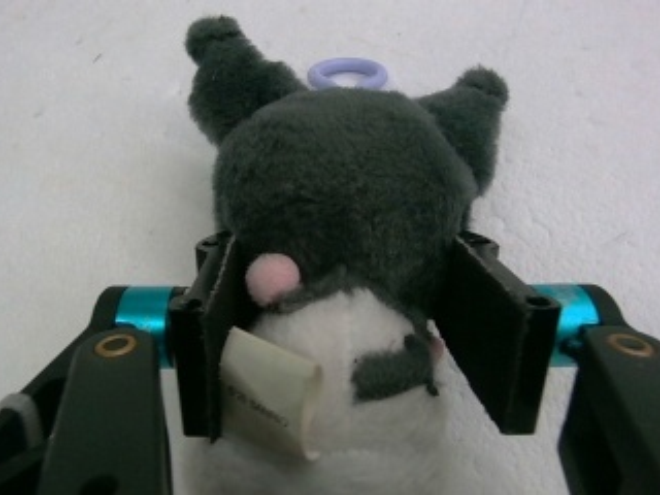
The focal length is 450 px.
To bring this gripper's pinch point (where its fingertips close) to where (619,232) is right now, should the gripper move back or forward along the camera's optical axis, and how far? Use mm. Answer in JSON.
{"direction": "forward", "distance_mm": 25}

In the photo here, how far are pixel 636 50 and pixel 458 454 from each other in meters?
0.151

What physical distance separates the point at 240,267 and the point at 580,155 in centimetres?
12.0

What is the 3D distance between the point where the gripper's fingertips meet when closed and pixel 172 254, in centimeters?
5.6

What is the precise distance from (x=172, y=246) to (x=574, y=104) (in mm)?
142

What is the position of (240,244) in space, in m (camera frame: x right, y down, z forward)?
(-0.018, -0.001, 0.086)

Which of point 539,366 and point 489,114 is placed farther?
point 489,114

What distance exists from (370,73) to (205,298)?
12.3 centimetres

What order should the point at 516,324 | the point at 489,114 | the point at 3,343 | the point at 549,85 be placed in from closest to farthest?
the point at 516,324 < the point at 489,114 < the point at 3,343 < the point at 549,85

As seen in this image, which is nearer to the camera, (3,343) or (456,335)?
(456,335)

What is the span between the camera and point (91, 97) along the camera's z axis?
0.167 metres

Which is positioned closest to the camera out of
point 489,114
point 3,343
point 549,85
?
point 489,114

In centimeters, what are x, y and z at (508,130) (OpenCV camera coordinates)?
(5.9, -3.9, 15.4)

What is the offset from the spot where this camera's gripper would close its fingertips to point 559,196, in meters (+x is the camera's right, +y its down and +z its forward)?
(0.070, -0.022, 0.030)

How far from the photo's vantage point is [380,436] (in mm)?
77

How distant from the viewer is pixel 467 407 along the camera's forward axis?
0.117 metres

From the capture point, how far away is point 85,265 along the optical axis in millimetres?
139

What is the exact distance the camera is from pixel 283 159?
0.081 metres

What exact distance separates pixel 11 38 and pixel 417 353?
214 mm

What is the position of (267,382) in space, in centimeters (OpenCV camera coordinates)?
(-1.0, 2.2, 7.2)

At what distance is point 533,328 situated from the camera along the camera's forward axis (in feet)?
0.231

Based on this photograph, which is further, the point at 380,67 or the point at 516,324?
the point at 380,67

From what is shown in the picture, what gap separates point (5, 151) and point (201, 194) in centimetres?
8.1

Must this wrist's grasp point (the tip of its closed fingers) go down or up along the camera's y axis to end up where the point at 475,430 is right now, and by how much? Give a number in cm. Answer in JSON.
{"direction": "down", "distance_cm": 4.0}

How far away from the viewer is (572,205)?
0.141 meters

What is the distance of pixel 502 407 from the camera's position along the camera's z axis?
0.250 ft

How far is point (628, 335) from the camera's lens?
0.071m
